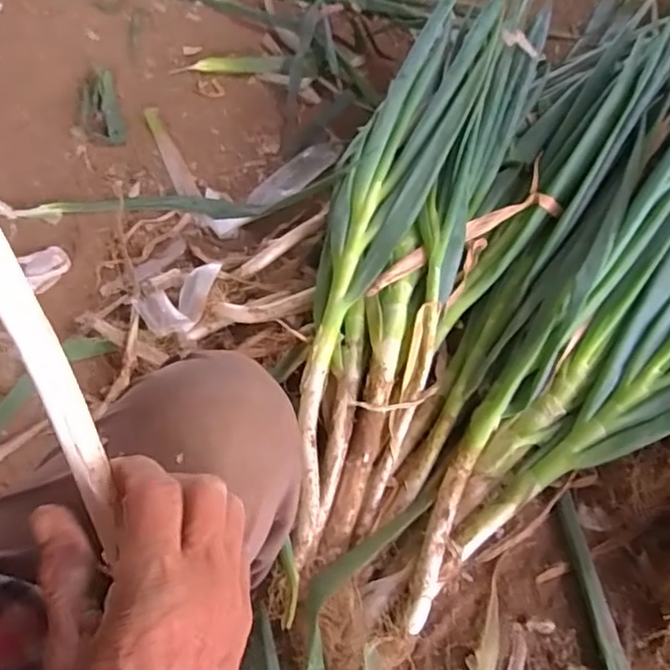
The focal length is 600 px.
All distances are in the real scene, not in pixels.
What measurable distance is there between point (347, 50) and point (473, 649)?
3.183 ft

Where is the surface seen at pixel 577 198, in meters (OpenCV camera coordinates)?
(0.301, -0.169, 0.766)

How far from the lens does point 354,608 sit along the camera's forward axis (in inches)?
24.99

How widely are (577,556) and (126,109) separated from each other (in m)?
0.928

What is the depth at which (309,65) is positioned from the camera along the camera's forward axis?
1038 mm

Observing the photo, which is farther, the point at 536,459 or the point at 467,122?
the point at 467,122

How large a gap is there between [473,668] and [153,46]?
41.83 inches

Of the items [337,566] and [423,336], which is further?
[423,336]

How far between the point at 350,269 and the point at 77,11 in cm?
77.8

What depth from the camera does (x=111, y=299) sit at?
2.663 ft

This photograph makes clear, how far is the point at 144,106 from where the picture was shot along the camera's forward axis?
98.6 cm

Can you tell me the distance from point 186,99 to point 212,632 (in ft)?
3.076

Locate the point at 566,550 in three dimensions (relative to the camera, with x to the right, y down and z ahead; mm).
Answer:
(271, 253, 716)

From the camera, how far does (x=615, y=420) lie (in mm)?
692

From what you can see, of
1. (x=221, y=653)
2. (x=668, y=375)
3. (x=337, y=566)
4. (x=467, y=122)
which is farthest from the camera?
(x=467, y=122)

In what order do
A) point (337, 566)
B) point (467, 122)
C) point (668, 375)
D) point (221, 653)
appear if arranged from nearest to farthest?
1. point (221, 653)
2. point (337, 566)
3. point (668, 375)
4. point (467, 122)

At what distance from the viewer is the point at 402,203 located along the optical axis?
764 mm

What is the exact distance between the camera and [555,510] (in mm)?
731

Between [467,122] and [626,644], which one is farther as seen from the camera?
[467,122]

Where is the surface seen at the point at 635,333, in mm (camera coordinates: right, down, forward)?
(354, -2, 728)

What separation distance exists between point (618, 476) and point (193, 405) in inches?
23.46

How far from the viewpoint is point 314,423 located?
675mm

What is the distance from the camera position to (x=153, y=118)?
974mm
